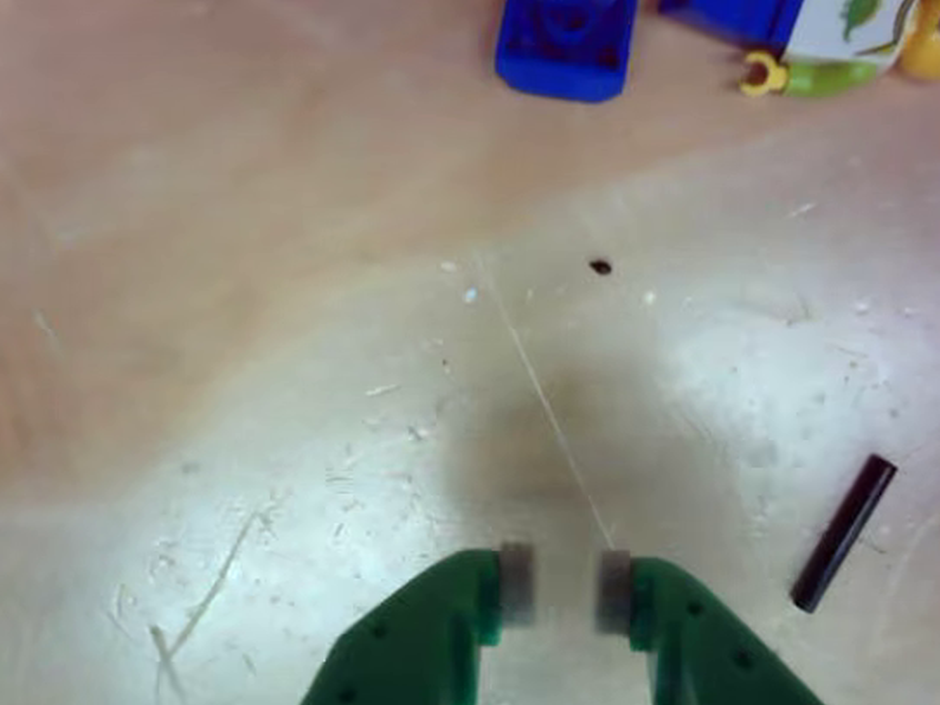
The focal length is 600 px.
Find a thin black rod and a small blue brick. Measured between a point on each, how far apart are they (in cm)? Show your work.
Thin black rod: at (842, 532), depth ≈ 14.2 cm
Small blue brick: at (566, 38), depth ≈ 12.5 cm
Offset across the image ≈ 12.5 cm
Depth offset = 14.2 − 12.5 = 1.7 cm
Total distance = √(offset across the image² + depth offset²) = √(12.5² + 1.7²) = 12.6 cm
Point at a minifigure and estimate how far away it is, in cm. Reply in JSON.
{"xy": [883, 32], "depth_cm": 12.2}
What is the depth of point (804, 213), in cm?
13.3
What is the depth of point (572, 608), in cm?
14.6
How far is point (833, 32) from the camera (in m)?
0.122
